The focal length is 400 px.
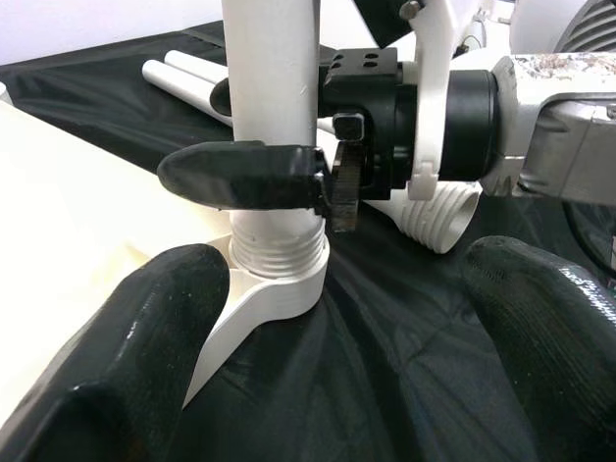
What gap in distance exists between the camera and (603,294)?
0.210 feet

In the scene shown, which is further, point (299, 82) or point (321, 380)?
point (321, 380)

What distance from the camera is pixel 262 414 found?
18.4cm

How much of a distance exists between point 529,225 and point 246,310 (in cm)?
22.1

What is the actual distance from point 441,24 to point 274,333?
16.4cm

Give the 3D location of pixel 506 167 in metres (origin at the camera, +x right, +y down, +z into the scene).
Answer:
(0.077, -0.025, 0.153)

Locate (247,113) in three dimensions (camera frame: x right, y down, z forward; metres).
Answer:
(-0.025, -0.049, 0.164)

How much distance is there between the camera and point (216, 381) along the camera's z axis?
195mm

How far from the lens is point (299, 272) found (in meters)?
0.209

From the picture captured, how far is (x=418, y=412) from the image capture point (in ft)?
0.616

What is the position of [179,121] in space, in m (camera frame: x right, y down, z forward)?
(-0.117, -0.101, 0.365)

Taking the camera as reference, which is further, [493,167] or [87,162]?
[87,162]

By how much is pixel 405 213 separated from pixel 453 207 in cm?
3.2

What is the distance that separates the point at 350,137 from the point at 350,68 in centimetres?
3.0

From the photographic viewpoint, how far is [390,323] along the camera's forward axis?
22.6cm

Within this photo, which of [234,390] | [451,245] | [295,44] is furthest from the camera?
[451,245]

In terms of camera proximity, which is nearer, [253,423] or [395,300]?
[253,423]

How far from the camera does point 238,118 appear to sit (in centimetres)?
16.8

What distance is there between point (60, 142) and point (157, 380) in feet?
0.886

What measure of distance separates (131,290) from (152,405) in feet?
0.064

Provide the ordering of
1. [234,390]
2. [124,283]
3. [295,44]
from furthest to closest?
[234,390]
[295,44]
[124,283]

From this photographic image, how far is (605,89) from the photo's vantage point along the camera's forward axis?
134mm

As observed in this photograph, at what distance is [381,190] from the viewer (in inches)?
6.68
